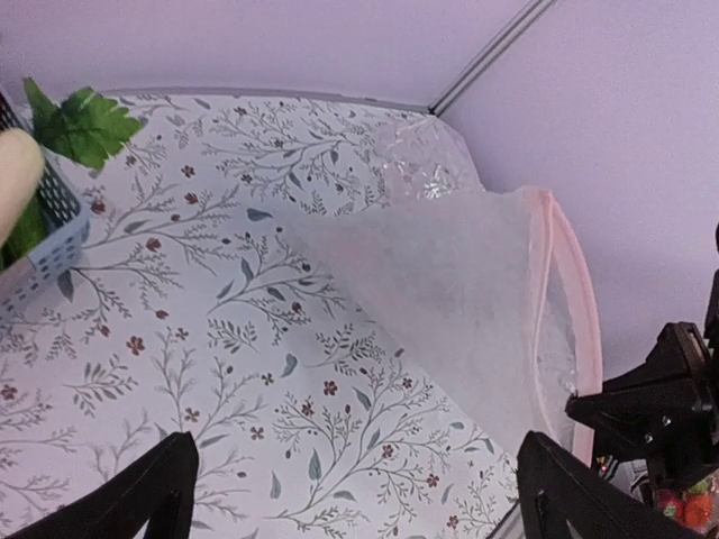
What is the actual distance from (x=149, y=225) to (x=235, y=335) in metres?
0.145

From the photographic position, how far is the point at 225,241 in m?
0.397

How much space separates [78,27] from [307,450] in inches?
20.84

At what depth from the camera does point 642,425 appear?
0.180 m

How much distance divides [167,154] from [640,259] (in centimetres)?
82.2

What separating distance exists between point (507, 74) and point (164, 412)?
872 mm

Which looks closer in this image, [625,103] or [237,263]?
[237,263]

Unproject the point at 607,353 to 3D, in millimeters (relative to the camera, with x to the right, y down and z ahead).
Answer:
(546, 192, 696)

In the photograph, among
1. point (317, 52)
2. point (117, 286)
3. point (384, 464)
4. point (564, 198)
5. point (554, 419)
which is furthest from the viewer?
point (564, 198)

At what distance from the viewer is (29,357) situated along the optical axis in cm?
23.6

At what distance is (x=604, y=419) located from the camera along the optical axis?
18.5cm

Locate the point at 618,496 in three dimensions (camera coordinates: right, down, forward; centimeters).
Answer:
(5.3, 4.7, 5.5)

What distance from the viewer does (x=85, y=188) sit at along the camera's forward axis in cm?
32.9

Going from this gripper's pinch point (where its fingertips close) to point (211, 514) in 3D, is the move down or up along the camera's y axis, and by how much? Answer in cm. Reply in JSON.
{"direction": "down", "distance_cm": 16.1}

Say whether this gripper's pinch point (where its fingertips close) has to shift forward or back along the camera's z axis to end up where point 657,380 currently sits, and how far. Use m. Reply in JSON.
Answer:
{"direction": "forward", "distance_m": 0.076}

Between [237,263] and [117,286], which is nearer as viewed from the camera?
[117,286]

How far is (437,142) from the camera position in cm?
76.6

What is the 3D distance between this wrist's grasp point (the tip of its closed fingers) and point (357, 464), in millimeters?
305

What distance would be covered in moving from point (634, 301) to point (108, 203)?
88.7 cm

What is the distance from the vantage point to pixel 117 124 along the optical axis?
0.840ft

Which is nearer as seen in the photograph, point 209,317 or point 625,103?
point 209,317

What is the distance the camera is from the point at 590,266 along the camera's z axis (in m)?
0.699

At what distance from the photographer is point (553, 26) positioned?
2.059ft

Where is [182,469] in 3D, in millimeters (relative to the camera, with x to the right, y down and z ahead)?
(-46, 54, 84)

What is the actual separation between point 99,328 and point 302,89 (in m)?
0.513

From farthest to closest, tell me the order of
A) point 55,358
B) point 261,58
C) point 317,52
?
point 317,52 → point 261,58 → point 55,358

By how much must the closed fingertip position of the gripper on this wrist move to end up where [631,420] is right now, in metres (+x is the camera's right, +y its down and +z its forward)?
(0.175, 0.047, 0.092)
